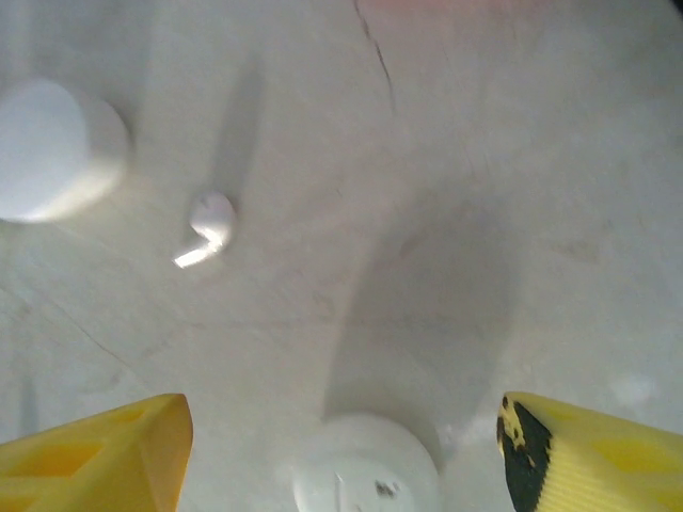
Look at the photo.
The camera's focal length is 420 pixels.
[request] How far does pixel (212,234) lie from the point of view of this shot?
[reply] 15.0 centimeters
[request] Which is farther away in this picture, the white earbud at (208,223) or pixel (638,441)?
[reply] the white earbud at (208,223)
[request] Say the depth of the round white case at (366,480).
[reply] 13.3 centimeters
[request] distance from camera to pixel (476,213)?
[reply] 13.3 centimeters
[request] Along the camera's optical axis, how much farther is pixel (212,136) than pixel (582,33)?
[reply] 3.4 centimeters
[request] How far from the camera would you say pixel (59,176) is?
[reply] 14.4 centimeters
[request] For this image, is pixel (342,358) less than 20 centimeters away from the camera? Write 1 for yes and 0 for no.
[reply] 1
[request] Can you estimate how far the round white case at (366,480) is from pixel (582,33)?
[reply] 15.0 centimeters
